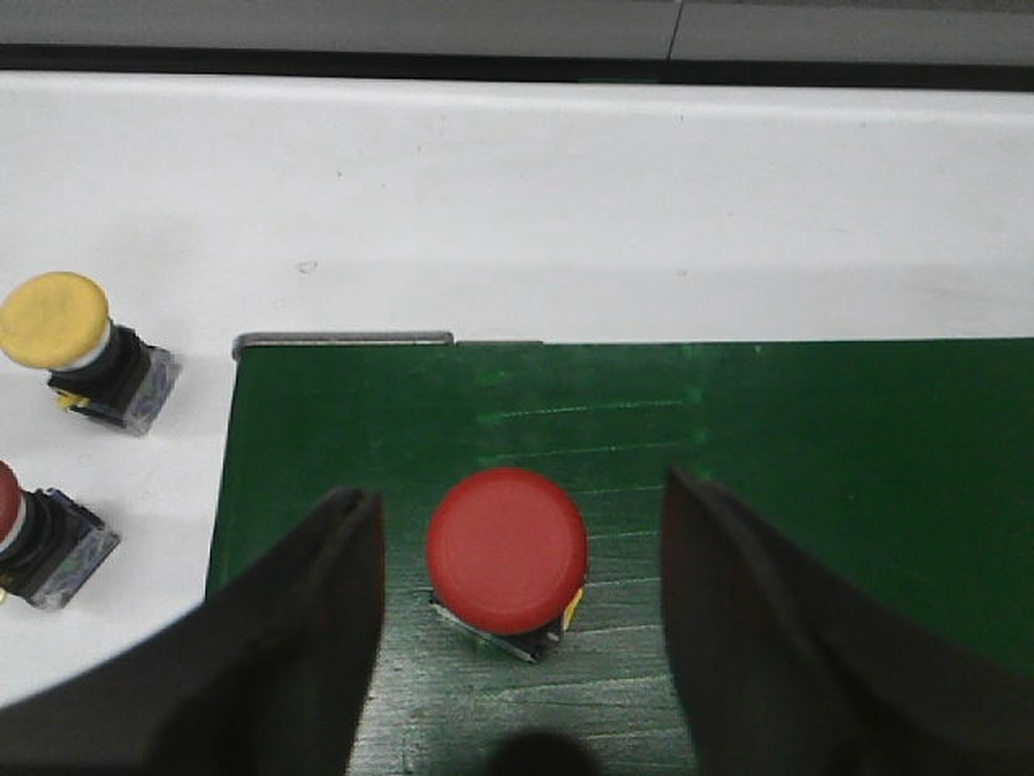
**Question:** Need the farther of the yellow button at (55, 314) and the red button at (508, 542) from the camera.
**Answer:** yellow button

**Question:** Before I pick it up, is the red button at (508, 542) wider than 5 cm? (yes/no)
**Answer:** no

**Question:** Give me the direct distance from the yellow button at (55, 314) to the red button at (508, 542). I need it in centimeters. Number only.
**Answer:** 19.7

